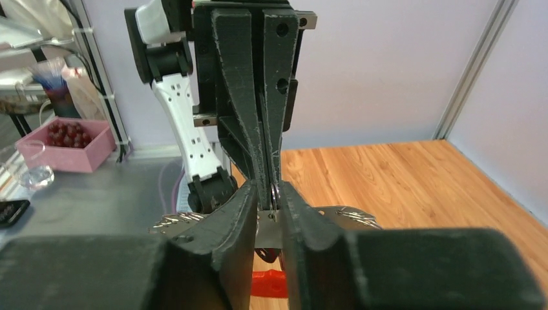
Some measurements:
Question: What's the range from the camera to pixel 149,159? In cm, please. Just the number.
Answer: 77.5

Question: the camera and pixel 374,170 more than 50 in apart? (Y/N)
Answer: N.

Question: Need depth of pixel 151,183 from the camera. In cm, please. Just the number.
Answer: 69.8

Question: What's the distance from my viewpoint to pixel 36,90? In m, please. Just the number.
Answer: 1.053

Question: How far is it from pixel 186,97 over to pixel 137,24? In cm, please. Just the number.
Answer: 13.6

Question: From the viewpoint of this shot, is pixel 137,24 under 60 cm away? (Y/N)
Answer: Y.

